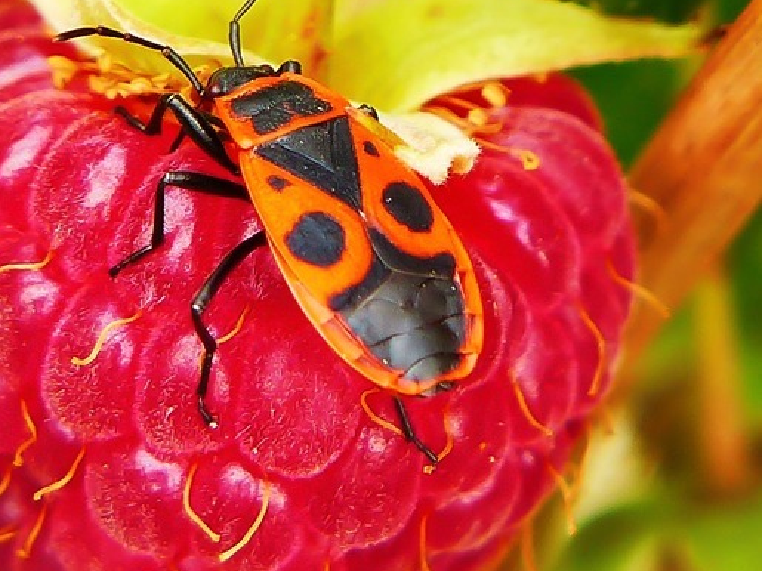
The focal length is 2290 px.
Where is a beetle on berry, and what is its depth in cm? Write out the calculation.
Location: (321, 218)
Endpoints: (114, 27), (450, 383)
Size in the image = √((450 − 114)² + (383 − 27)²) = 490 px
True size ≈ 1.2 cm
Depth = focal length × true size ÷ size in the image = 2290 × 1.2 ÷ 490 = 5.6 cm
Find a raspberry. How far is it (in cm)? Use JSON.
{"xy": [259, 518], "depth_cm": 5.5}
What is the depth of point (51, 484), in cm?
5.7
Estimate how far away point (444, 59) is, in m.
0.060
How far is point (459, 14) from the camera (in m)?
0.060
